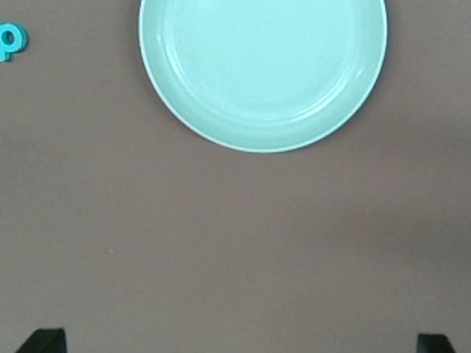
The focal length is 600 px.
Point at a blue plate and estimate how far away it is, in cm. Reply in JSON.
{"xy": [263, 23], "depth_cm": 49.5}
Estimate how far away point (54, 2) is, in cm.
49.5
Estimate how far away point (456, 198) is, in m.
0.541
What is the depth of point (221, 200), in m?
0.541
